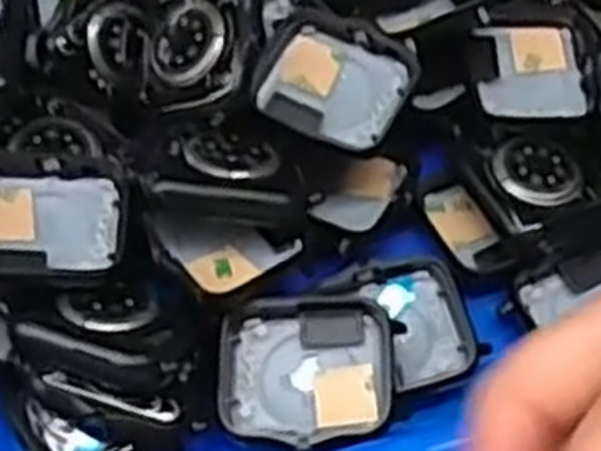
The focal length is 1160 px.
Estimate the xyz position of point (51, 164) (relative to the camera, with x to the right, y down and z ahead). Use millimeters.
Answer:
(-63, -15, 295)

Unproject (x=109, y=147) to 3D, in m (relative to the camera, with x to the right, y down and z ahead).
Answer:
(-0.051, -0.021, 0.306)

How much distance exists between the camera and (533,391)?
197 mm

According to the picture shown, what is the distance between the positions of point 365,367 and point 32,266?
0.278 ft

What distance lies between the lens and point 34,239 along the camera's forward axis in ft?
0.94

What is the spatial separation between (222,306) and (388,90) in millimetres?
79

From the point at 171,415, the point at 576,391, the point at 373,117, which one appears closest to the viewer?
the point at 576,391

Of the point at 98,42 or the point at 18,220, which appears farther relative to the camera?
the point at 98,42

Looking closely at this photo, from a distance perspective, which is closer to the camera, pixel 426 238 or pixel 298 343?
pixel 298 343

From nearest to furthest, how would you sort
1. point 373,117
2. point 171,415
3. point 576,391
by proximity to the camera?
point 576,391, point 171,415, point 373,117

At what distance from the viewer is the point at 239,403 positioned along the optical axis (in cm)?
28.1

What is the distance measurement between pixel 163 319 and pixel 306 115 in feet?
0.23

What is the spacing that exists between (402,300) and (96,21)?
0.377 ft

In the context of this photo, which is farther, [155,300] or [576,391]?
[155,300]

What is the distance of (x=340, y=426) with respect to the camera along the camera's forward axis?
0.900 ft

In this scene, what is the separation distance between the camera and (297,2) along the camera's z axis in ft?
1.08

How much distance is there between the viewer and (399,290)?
30.5 cm

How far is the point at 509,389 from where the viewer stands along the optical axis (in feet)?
0.65

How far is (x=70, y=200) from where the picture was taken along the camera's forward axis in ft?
0.97

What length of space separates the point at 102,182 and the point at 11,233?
0.086ft

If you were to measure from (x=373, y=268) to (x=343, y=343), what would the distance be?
25 millimetres

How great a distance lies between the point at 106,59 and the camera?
321mm

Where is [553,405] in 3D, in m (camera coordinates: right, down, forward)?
(0.043, 0.031, 0.197)
